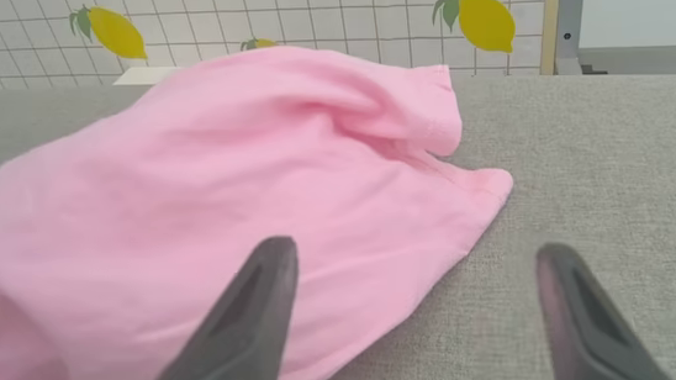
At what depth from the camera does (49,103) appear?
1.519ft

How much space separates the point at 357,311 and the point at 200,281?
55 mm

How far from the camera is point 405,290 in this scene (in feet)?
0.73

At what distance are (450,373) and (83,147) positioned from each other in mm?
155

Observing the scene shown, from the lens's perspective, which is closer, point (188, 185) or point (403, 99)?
point (188, 185)

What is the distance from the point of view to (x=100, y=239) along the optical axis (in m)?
0.22

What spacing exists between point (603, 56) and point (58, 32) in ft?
2.99

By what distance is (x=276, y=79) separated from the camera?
26.0 cm

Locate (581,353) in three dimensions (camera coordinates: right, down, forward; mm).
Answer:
(34, 23, 81)

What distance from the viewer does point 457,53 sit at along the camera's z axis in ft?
2.95

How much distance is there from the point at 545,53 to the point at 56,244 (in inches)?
31.47

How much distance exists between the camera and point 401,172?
26.8cm

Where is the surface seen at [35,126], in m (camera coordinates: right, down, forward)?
(-0.199, -0.042, 0.422)

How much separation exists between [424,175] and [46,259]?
0.15 metres

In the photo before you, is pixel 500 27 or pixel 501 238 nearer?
pixel 501 238

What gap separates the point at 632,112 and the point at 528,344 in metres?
0.19

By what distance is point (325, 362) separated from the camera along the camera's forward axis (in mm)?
197

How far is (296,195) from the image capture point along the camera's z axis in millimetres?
246

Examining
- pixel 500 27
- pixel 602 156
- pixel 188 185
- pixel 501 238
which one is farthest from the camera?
pixel 500 27

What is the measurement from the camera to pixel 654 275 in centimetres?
23.3

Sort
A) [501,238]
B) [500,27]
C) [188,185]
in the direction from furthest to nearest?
[500,27] → [501,238] → [188,185]

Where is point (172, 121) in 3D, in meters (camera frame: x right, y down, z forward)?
(-0.063, -0.026, 0.241)
